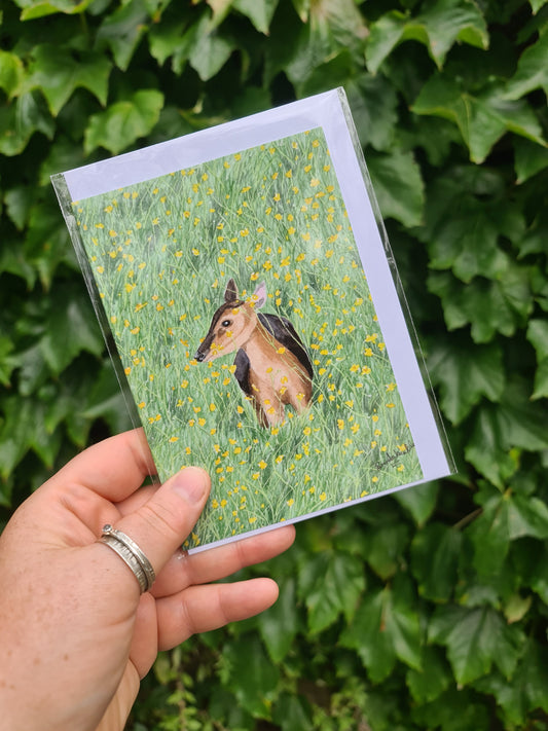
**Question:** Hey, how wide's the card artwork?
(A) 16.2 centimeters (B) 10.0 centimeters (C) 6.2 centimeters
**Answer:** B

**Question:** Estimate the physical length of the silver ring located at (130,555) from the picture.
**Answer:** 2.5 centimeters

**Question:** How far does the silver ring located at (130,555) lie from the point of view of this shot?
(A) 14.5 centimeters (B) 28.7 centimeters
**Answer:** B

